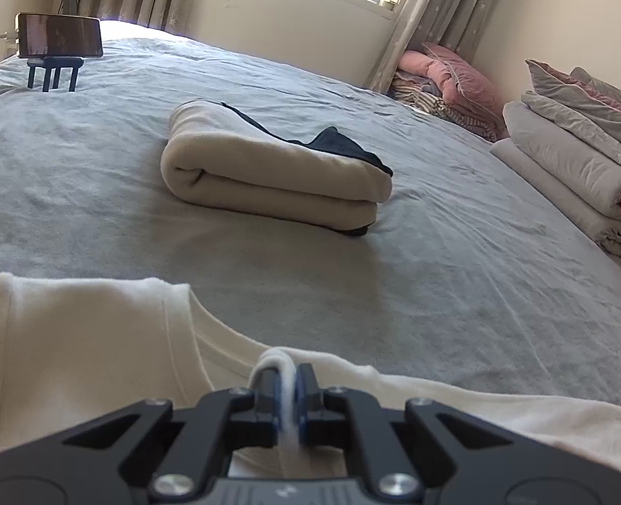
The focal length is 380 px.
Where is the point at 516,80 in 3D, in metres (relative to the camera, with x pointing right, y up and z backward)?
(1.302, 1.096, -1.982)

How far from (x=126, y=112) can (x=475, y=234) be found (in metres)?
0.462

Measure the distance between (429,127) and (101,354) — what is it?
1200mm

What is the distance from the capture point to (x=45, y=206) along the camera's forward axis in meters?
0.218

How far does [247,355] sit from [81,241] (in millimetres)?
131

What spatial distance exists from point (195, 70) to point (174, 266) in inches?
26.98

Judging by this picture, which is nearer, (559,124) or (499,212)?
(499,212)

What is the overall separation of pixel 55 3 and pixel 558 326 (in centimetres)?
252.2

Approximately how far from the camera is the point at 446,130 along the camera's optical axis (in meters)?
1.241

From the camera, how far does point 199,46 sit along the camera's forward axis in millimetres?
1066

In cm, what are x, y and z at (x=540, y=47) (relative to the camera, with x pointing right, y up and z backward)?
(141.2, 126.7, -178.3)

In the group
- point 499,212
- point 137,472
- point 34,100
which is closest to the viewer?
point 137,472

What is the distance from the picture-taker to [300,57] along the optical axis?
217.1 cm

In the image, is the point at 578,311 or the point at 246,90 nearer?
the point at 578,311

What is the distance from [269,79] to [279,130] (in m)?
0.457

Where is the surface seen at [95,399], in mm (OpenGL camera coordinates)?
(-75, -51, -112)

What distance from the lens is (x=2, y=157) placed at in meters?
0.240

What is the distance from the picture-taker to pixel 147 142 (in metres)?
0.352

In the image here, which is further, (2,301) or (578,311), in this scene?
(578,311)

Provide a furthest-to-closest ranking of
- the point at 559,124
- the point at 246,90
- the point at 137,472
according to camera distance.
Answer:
the point at 559,124
the point at 246,90
the point at 137,472

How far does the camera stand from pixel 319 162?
0.300 metres

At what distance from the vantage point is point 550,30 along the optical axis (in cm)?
168.7

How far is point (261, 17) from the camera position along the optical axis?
6.486ft
